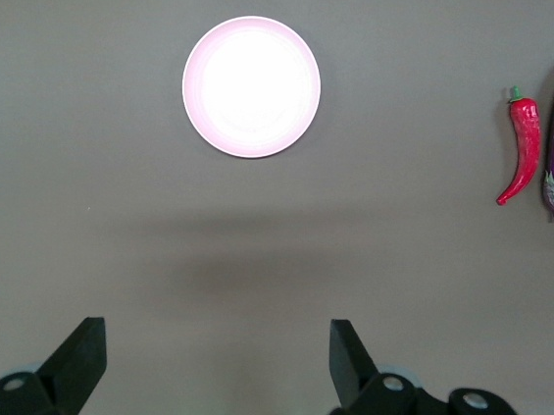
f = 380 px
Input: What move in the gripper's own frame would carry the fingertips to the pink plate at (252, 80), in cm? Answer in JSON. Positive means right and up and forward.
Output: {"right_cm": 2.3, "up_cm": 17.7, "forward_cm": 40.6}
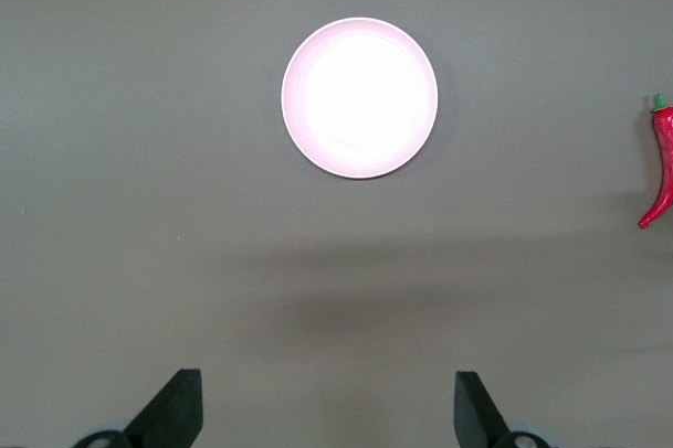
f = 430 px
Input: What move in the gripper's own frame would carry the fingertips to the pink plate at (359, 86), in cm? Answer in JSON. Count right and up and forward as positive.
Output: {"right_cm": 1.3, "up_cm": 19.8, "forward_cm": 40.4}
